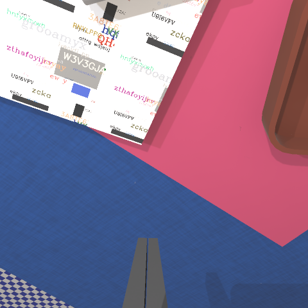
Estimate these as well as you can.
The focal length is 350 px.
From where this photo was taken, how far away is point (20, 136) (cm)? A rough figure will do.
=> 27cm
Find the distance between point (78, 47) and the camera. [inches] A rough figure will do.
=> 9in
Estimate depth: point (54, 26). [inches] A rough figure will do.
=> 8in
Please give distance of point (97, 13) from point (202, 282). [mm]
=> 292mm
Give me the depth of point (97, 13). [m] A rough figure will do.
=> 0.21m
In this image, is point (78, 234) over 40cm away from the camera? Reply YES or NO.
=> NO
